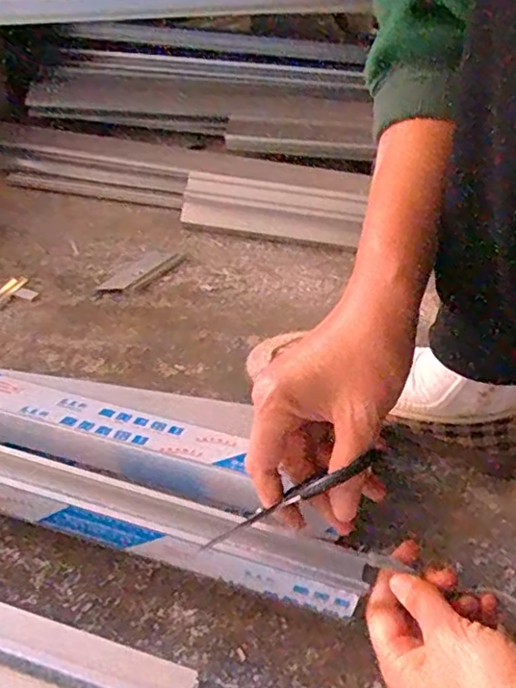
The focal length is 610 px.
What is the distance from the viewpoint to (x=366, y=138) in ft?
2.75

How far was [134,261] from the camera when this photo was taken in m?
0.67

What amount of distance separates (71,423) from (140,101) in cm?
60.1

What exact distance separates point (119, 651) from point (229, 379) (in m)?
0.26

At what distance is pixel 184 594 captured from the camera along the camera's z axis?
0.43 m

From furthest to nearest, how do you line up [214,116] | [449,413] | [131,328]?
1. [214,116]
2. [131,328]
3. [449,413]

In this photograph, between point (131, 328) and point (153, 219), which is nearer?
point (131, 328)

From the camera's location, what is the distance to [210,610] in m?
0.42

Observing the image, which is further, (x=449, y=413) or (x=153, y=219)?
(x=153, y=219)

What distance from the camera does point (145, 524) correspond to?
0.38m

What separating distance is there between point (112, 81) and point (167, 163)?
176 millimetres

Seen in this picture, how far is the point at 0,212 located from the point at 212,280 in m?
0.25

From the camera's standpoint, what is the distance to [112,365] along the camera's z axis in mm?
569

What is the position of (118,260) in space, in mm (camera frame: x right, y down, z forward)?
(-152, -91, 669)

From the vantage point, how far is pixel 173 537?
37.8cm

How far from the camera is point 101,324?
0.60 metres

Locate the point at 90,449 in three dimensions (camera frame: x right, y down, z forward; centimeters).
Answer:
(-11.6, 7.3, 42.3)

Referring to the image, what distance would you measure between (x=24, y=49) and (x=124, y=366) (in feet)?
1.80

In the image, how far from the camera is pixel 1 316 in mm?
603

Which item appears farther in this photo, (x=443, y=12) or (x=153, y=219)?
(x=153, y=219)

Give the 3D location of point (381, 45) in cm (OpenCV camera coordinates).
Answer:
(7.5, -18.1, 36.6)

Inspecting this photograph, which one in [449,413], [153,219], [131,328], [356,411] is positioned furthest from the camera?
[153,219]

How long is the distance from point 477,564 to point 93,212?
562 mm
